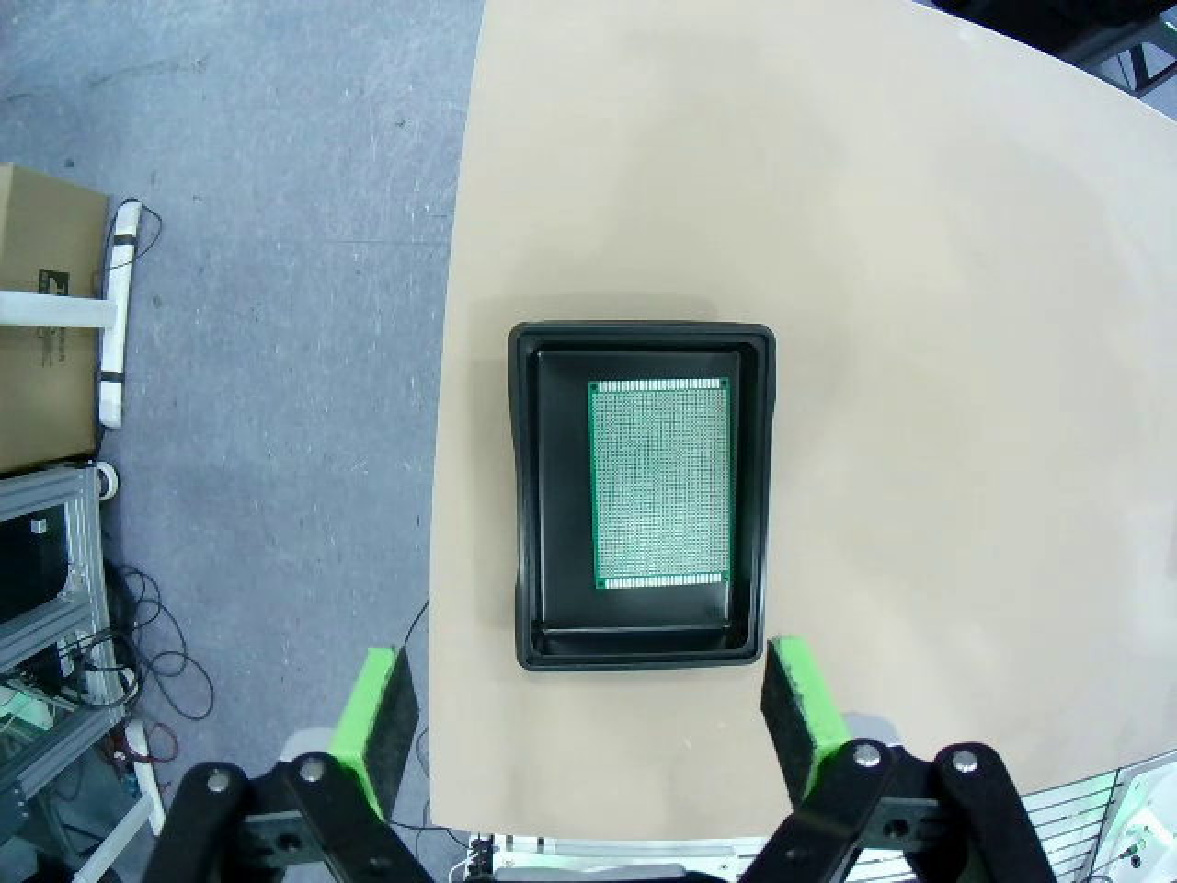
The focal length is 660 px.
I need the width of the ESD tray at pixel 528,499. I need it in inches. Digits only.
5.3
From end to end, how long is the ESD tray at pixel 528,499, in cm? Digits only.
18.8
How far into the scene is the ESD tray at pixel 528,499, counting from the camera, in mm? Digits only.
339
